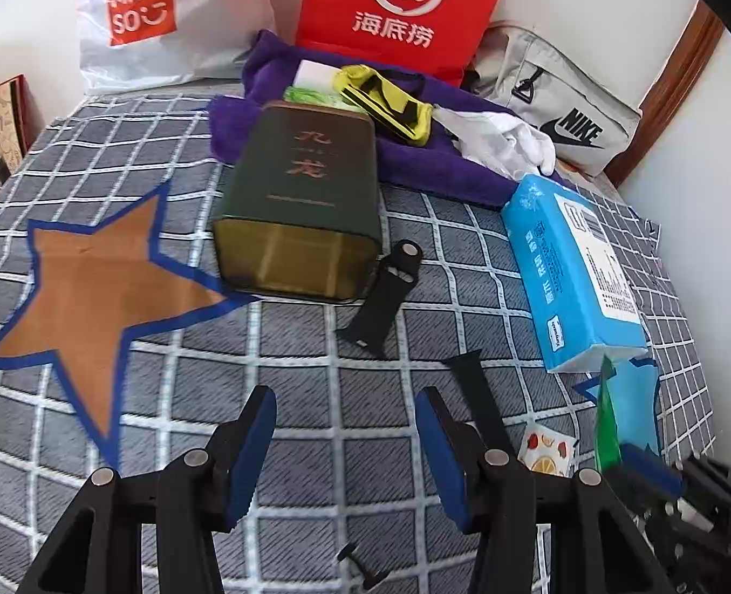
camera depth of the spot at pixel [512, 402] (m):
0.193
the spot at pixel [343, 409] camera depth (m):
0.163
distance camera to the spot at pixel [619, 394] (m):
0.223
the spot at pixel [233, 189] distance from viewpoint (m):
0.143
